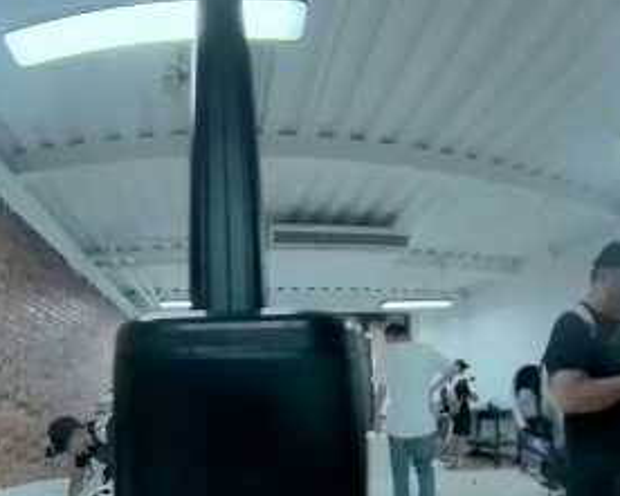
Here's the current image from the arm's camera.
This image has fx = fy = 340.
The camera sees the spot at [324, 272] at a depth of 424cm.
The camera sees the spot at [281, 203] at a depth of 289cm.
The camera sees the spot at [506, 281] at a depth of 444cm.
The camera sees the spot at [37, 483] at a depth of 129cm.
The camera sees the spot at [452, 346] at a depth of 489cm.
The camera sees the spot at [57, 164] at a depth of 182cm.
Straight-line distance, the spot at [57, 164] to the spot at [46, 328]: 115cm.
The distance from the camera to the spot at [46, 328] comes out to 188cm.
